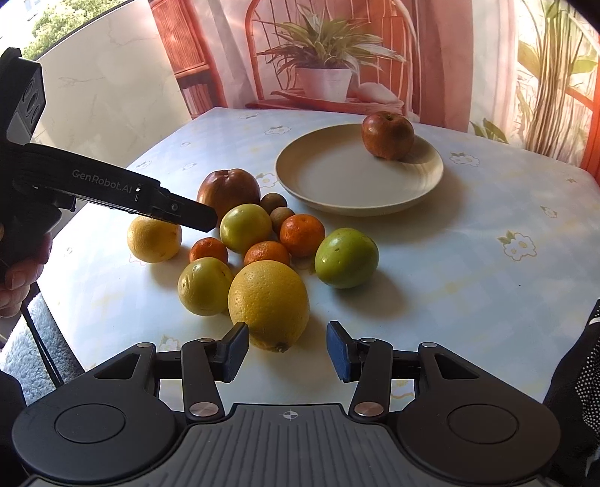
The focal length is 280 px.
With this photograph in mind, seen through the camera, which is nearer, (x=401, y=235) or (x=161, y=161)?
(x=401, y=235)

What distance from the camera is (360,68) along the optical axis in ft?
1.61

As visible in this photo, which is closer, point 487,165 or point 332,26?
point 487,165

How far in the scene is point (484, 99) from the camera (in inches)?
15.59

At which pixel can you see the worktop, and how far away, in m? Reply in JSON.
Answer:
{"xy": [469, 262], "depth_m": 0.219}

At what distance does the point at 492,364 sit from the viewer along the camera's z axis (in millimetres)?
156

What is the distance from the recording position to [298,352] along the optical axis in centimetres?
19.7

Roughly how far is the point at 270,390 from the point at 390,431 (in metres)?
0.14

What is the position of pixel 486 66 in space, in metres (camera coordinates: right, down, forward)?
(0.387, -0.378, 0.339)

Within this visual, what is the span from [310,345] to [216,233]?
162 millimetres

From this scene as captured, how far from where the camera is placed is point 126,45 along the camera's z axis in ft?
2.33

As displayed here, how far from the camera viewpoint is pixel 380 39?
41.7 cm

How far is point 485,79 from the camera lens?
36.3cm

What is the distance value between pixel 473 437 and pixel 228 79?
881mm

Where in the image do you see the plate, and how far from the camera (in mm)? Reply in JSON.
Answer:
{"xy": [338, 180], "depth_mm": 324}

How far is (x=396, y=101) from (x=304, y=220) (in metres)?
0.47

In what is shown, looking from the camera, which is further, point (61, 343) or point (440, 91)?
point (440, 91)

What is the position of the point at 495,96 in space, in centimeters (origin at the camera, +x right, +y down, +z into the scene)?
(42.2, -33.1, 37.5)

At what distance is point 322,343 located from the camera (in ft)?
0.65
